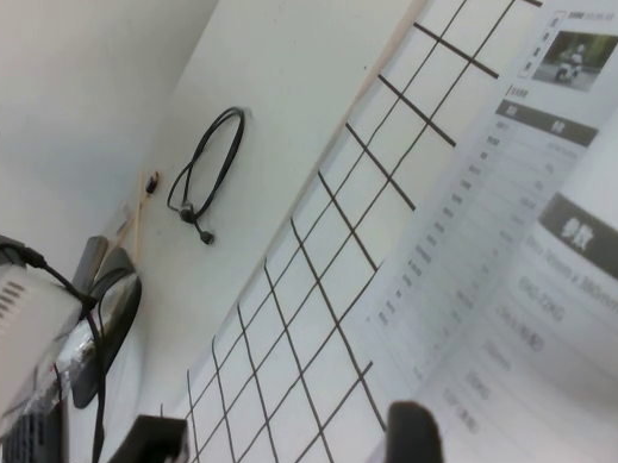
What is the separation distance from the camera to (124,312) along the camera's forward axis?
742 millimetres

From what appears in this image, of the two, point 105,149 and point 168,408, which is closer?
point 168,408

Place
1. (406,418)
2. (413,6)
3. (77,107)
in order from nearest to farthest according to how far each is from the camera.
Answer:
1. (406,418)
2. (413,6)
3. (77,107)

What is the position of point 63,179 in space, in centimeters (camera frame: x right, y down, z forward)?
(-32.0, -6.8, 95.1)

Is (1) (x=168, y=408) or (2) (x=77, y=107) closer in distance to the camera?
(1) (x=168, y=408)

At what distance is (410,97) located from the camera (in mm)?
436

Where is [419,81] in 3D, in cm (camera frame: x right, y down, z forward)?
(6.5, -8.9, 43.3)

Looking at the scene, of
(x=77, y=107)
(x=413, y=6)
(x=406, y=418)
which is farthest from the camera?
(x=77, y=107)

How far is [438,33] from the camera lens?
0.433 m

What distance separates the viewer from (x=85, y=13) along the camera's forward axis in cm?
85.8

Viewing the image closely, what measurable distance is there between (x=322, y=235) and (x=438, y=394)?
7.52 inches

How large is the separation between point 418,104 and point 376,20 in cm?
11.4

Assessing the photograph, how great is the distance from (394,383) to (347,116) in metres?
0.227

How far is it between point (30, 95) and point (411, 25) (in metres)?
0.575

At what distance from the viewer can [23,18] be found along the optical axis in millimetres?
839

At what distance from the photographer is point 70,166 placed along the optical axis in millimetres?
945

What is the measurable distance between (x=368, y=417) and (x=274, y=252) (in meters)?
0.197

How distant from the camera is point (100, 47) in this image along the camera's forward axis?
34.77 inches

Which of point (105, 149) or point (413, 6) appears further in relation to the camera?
point (105, 149)

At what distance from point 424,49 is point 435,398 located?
0.231 m

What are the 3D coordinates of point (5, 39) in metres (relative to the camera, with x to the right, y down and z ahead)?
(-0.348, -0.219, 0.844)

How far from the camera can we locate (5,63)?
0.857 m

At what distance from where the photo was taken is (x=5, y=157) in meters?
0.910
